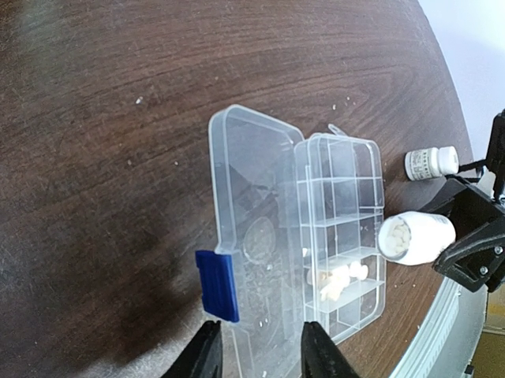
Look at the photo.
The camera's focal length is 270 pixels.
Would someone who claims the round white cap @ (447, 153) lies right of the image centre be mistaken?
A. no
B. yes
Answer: A
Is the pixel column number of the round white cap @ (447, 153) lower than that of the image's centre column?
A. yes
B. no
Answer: B
